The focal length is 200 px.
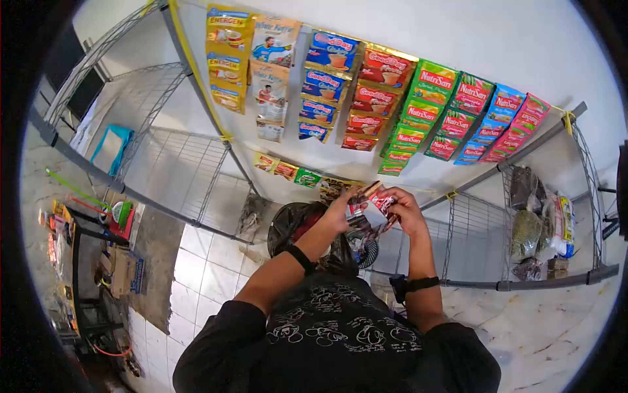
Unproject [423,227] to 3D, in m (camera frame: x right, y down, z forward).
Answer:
(0.226, 0.085, 0.428)

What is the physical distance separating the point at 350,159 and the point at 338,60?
431mm

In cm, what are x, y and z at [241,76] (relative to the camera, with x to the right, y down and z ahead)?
(-18.1, -24.2, 34.8)

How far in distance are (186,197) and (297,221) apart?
0.50m

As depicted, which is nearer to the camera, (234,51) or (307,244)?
(234,51)

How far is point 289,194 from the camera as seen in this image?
1.44 m

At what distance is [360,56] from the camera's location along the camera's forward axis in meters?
0.27

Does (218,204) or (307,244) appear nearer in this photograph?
(307,244)

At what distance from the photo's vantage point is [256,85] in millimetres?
352

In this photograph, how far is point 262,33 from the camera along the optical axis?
24.2 cm

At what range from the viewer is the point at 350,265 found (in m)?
0.83

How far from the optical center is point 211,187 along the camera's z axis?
2.044 ft

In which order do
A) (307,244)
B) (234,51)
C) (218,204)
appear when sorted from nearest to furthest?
(234,51) → (307,244) → (218,204)

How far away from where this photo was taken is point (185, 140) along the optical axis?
67.4cm

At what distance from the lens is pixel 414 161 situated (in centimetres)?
60.3

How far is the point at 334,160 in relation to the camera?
722 millimetres

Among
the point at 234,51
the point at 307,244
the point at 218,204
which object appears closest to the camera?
the point at 234,51

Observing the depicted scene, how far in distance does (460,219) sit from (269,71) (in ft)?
2.37

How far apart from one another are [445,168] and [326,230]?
16.27 inches

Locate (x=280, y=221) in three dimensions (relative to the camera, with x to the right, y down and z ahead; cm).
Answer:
(-23.3, 15.4, 98.2)

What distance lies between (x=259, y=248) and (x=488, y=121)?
1547 millimetres

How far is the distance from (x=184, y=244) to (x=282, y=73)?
1.60 metres
